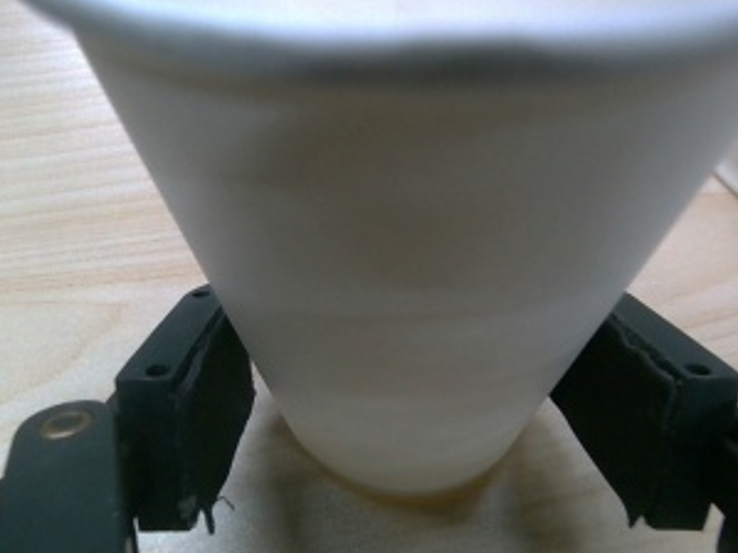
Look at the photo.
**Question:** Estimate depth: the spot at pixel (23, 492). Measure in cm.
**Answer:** The spot at pixel (23, 492) sits about 5.2cm away.

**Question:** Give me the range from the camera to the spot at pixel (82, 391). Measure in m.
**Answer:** 0.120m, roughly.

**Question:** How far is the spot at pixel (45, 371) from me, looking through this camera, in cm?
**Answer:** Roughly 12.3cm from the viewpoint.

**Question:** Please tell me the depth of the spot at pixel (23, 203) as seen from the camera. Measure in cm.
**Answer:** About 15.7cm.

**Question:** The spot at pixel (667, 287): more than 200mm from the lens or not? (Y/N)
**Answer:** N

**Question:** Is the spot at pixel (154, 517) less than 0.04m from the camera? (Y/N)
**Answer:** N

